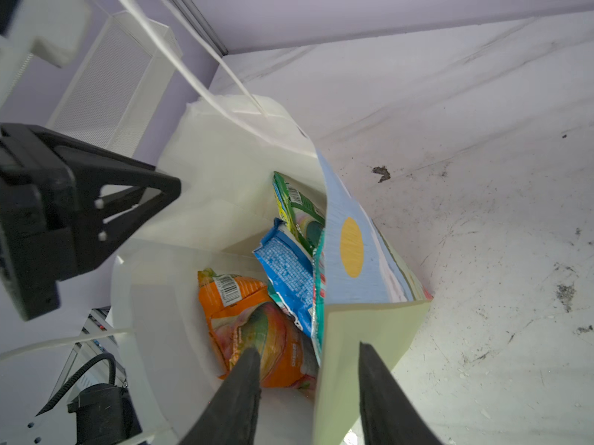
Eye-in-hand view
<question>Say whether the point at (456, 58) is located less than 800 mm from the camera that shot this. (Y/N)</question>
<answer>Y.</answer>
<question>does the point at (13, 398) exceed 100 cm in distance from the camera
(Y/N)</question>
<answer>N.</answer>
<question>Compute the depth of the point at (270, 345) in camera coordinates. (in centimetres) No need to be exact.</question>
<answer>The point at (270, 345) sits about 21 cm away.</answer>
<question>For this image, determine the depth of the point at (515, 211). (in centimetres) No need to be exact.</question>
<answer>Roughly 31 cm.</answer>
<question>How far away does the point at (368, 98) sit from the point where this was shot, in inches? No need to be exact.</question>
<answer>Maybe 18 in.</answer>
